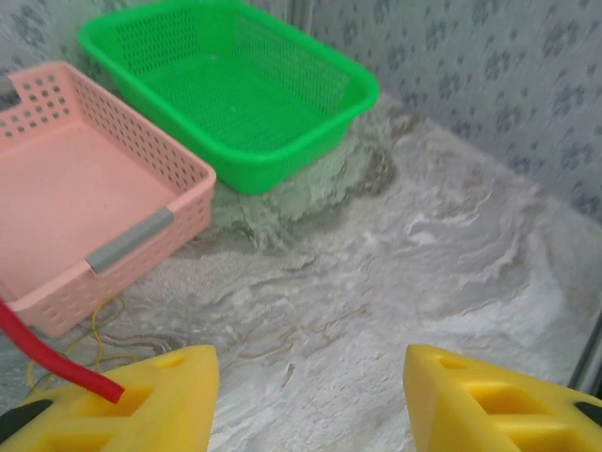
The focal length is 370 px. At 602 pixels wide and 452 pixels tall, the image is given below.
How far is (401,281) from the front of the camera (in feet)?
1.370

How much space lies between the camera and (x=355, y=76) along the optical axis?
0.508 m

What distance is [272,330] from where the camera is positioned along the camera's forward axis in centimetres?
36.4

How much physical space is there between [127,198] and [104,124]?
0.381 feet

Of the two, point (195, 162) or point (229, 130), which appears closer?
point (195, 162)

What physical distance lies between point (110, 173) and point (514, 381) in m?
0.492

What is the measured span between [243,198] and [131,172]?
0.145 m

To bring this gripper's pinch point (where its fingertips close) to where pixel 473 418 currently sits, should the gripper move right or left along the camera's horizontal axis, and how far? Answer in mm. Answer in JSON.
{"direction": "right", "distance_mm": 26}

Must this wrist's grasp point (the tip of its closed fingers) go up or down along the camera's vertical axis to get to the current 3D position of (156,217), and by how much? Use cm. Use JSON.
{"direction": "up", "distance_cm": 4.3}

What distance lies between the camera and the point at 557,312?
416mm

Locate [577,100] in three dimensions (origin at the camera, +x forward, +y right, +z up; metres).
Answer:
(0.523, 0.389, 0.181)

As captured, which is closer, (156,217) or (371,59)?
(156,217)

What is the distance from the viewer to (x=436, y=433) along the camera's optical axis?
72 mm

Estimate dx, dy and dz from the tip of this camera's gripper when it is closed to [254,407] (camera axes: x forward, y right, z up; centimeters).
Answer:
(22.5, -4.6, -12.1)

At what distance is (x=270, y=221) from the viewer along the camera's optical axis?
448 millimetres

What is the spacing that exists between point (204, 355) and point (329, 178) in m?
0.437

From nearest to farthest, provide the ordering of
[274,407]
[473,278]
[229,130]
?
[274,407]
[473,278]
[229,130]

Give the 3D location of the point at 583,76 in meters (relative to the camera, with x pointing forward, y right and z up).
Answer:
(0.505, 0.385, 0.207)

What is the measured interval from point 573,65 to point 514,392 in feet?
1.985

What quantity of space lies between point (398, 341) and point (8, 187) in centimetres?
47.1

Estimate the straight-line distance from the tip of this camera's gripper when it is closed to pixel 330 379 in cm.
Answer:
27.1

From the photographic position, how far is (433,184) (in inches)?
20.71

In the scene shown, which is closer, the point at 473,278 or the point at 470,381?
the point at 470,381

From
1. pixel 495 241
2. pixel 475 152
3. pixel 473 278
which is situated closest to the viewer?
pixel 473 278

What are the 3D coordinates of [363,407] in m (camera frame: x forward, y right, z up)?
(0.329, 0.052, -0.162)

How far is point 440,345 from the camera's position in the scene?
37.5cm

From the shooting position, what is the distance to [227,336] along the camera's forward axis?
0.354 metres
